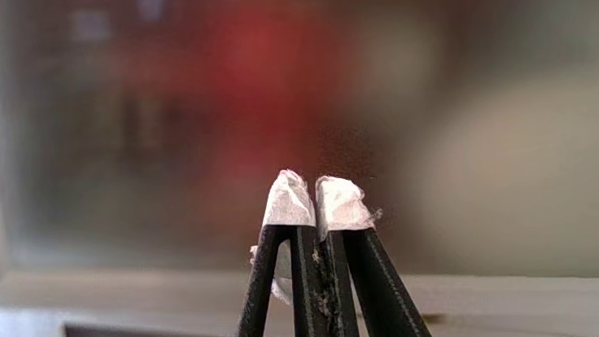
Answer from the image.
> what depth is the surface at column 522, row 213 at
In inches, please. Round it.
16 inches.
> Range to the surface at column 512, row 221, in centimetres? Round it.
40 centimetres.
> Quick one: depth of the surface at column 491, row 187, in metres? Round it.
0.39 metres.
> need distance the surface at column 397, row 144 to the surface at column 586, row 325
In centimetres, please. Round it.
23 centimetres.
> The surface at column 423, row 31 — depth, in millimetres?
342 millimetres.
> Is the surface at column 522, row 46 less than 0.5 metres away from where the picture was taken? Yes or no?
Yes.
